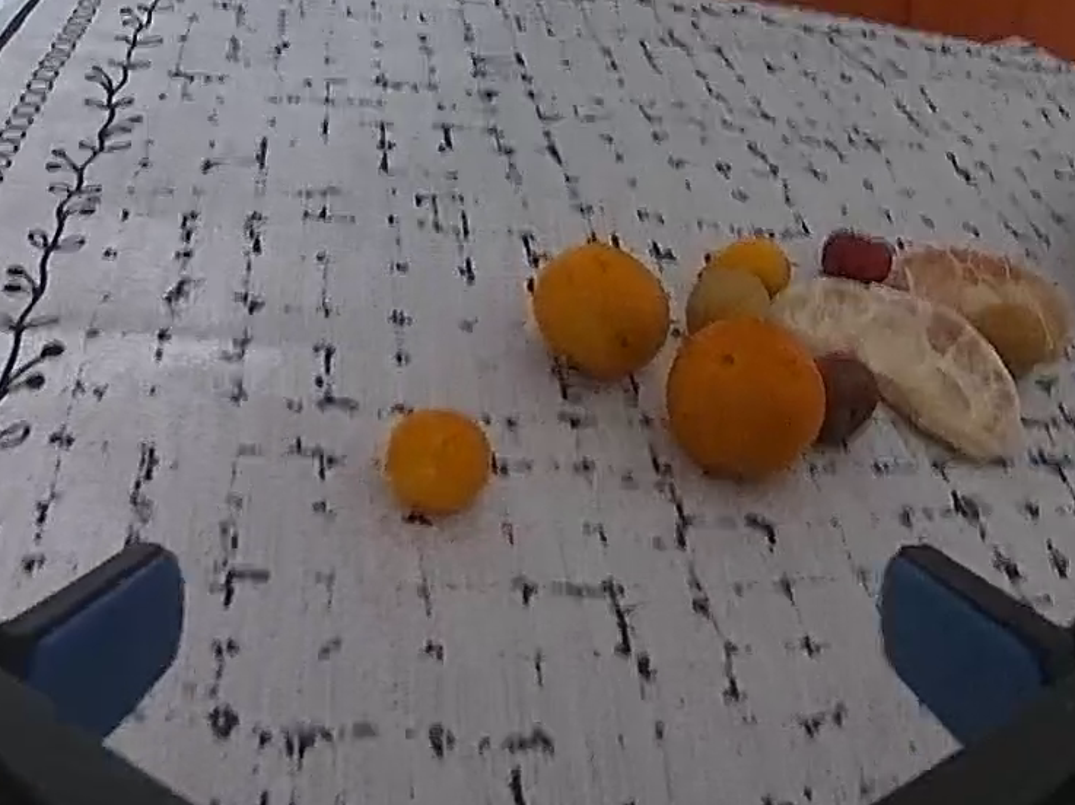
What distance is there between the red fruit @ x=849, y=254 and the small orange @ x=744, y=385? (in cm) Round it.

roughly 12 centimetres

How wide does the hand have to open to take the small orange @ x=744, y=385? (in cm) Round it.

roughly 4 centimetres

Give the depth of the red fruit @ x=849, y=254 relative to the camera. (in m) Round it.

roughly 0.37 metres

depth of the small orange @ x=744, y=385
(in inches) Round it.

roughly 11 inches

